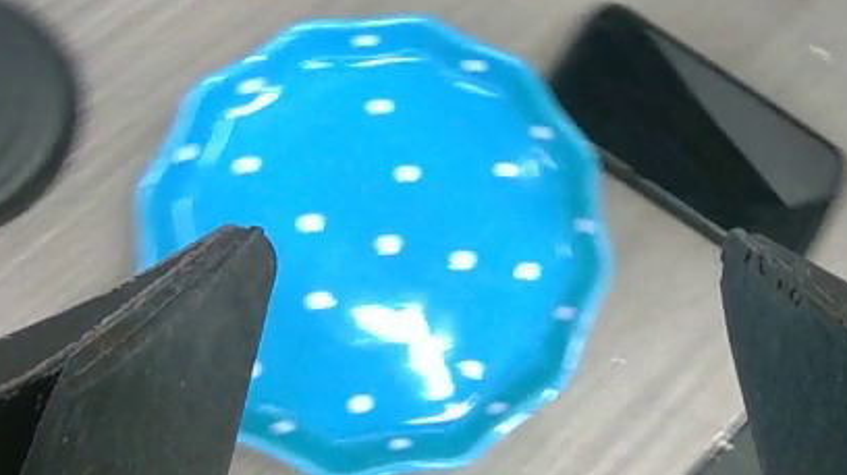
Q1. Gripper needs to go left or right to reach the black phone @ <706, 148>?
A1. right

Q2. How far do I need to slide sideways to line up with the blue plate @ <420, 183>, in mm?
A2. 37 millimeters to the left

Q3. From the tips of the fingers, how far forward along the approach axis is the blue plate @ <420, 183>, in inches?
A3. 5.5 inches

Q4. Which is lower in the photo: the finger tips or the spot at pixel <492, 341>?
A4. the spot at pixel <492, 341>

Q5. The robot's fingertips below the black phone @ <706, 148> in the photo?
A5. yes

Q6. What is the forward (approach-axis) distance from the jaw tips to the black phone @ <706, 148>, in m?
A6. 0.168 meters

